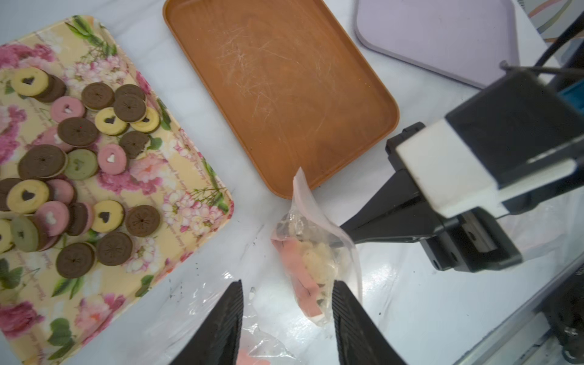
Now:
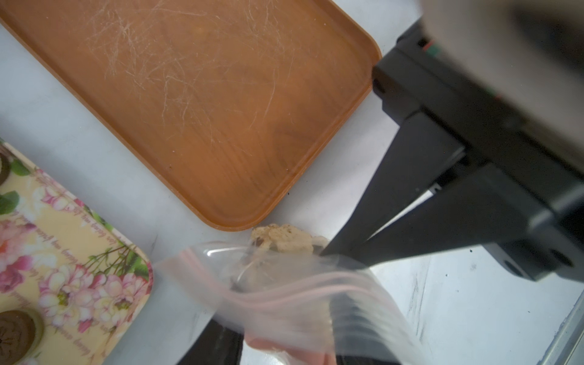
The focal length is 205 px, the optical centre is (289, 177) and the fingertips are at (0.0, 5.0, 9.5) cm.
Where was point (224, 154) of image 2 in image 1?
[285, 150]
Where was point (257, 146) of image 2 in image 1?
[306, 151]
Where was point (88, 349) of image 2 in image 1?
[183, 243]
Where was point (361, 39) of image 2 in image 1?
[388, 101]
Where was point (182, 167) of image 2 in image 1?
[258, 150]
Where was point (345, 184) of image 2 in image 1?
[353, 199]
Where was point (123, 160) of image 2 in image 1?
[224, 136]
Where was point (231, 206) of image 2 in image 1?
[283, 183]
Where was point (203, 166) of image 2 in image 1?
[271, 153]
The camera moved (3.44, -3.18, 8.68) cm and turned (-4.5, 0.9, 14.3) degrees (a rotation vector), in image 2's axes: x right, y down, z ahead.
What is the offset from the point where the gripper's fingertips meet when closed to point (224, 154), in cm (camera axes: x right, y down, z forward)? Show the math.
In image 1: (285, 150)
Lens distortion: small
Without the rotation = (285, 150) rotated by (4.5, -0.9, -14.3) degrees = (273, 136)
Disparity in x = 273 - 224 = 49 px
Pixels from centre = 273 - 289 = -16 px
Depth = (focal length * move right - pixels from centre * move ahead) / disparity = (205 * 3.44 - (-16) * 8.68) / 49 = (705.2 - (-138.88)) / 49 = 844.08 / 49 = 17.2 cm
Right of the camera = (x - centre x) * depth / focal length = (224 - 289) * 17.2 / 205 = -5.5 cm
Down from the camera = (y - centre y) * depth / focal length = (154 - 177) * 17.2 / 205 = -1.9 cm
Offset = (right, down, depth) - fingertips = (-5.5, -1.9, 17.2) - (0.0, 5.0, 9.5) = (-5.5, -6.9, 7.7) cm
Between the fingers? no
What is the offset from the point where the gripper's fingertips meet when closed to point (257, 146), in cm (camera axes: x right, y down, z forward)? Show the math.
In image 1: (306, 151)
Lens distortion: small
Without the rotation = (306, 151) rotated by (4.5, -0.9, -14.3) degrees = (294, 132)
Disparity in x = 294 - 257 = 37 px
Pixels from centre = 294 - 289 = 5 px
Depth = (focal length * move right - pixels from centre * move ahead) / disparity = (205 * 3.44 - 5 * 8.68) / 37 = (705.2 - 43.4) / 37 = 661.8 / 37 = 17.9 cm
Right of the camera: about -2.8 cm
Down from the camera: about -2.5 cm
Offset = (right, down, depth) - fingertips = (-2.8, -2.5, 17.9) - (0.0, 5.0, 9.5) = (-2.8, -7.5, 8.4) cm
Between the fingers? no
